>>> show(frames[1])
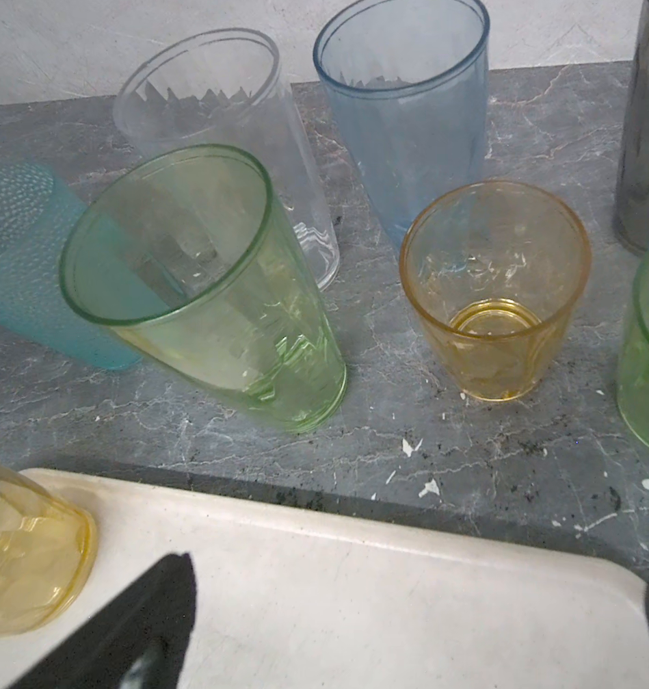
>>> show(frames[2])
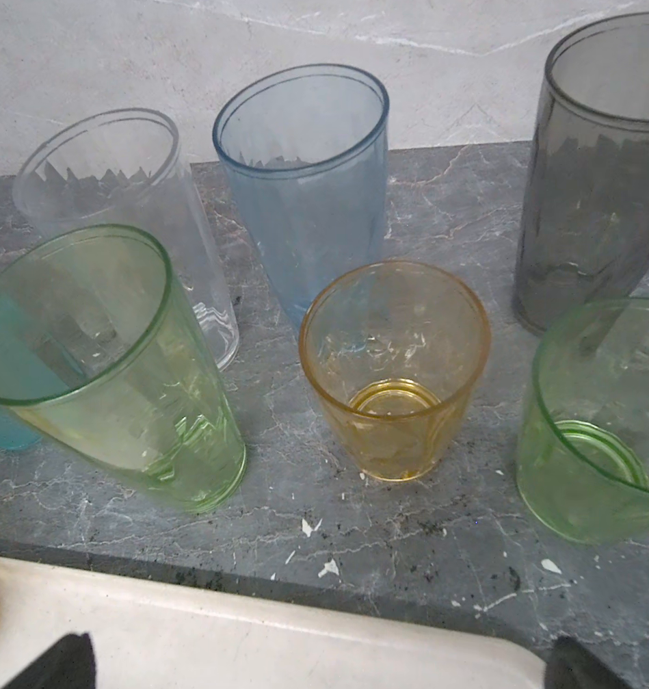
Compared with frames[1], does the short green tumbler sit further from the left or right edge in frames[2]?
right
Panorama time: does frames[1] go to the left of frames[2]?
yes
